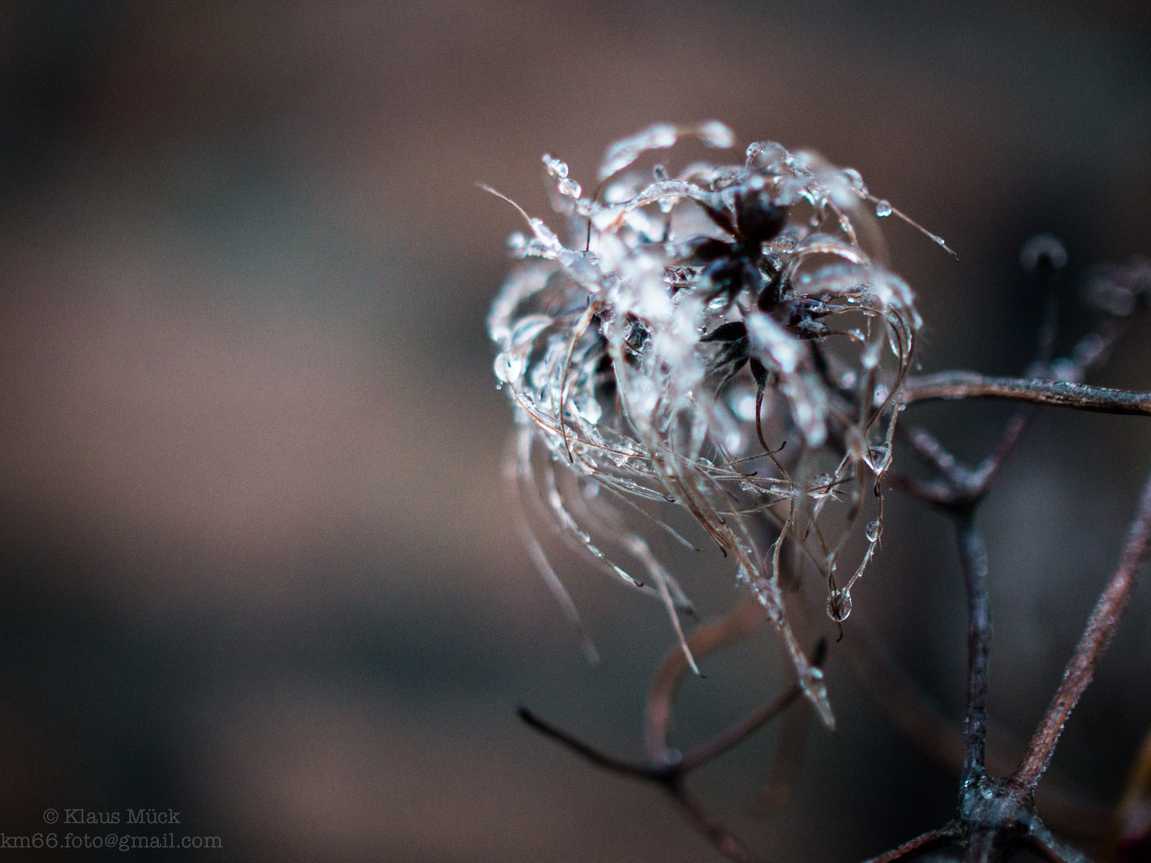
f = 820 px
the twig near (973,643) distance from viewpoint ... 2.4 inches.
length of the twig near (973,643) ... 0.8 inches.
